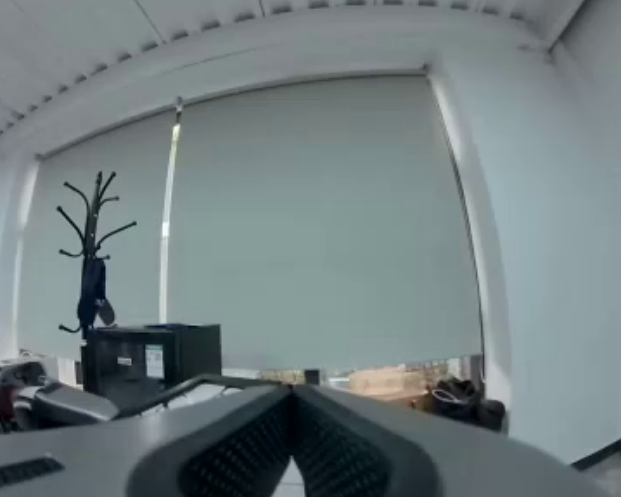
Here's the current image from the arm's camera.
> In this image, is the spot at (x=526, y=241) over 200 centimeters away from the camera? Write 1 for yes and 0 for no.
0
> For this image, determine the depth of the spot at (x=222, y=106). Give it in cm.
approximately 153.0 centimeters
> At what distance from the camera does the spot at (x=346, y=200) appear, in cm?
approximately 134.0 centimeters
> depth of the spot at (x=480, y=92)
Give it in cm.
approximately 118.5 centimeters
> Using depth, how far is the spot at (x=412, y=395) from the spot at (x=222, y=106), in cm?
approximately 195.1 centimeters
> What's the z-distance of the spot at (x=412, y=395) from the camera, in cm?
approximately 103.1 centimeters
